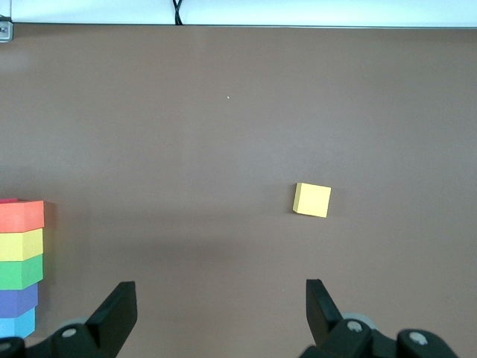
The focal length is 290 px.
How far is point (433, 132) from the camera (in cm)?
63.4
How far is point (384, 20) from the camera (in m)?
0.63
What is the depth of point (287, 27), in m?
0.64
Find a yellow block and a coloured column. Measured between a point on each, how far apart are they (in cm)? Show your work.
Yellow block: pixel (311, 198), depth ≈ 58.7 cm
Coloured column: pixel (22, 220), depth ≈ 60.7 cm
Offset in the image plane ≈ 61.0 cm
Depth offset = 60.7 - 58.7 = 2.0 cm
Distance = sqrt(offset in the image plane^2 + depth offset^2) = sqrt(61.0^2 + 2.0^2) = 61.0 cm
